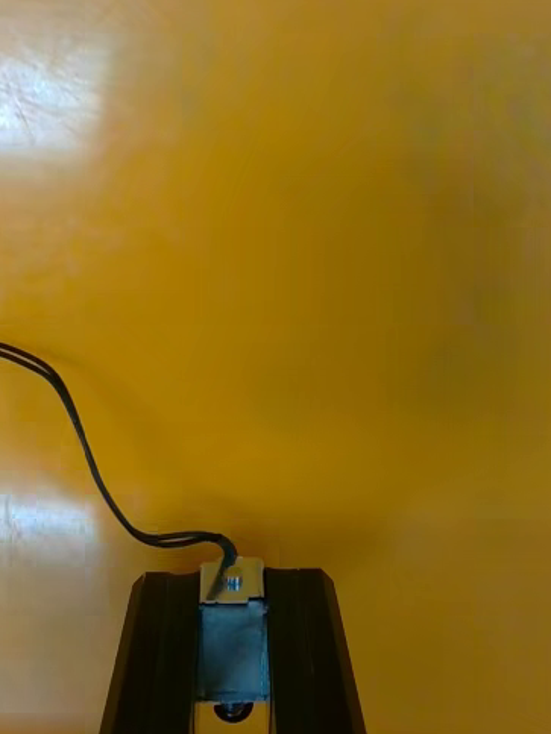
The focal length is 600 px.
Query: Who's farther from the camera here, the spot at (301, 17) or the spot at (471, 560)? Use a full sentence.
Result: In this photo, of the spot at (301, 17) and the spot at (471, 560), the more distant one is the spot at (471, 560).
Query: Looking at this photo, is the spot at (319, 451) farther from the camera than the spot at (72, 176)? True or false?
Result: True.
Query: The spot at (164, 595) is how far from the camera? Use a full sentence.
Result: The depth of the spot at (164, 595) is 9.6 cm.
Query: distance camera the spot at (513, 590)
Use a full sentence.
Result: The distance from the camera to the spot at (513, 590) is 12.2 cm.
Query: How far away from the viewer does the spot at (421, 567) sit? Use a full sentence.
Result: In camera coordinates, the spot at (421, 567) has a depth of 11.8 cm.
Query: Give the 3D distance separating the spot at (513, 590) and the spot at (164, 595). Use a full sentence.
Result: The spot at (513, 590) and the spot at (164, 595) sit about 6.9 cm from each other.
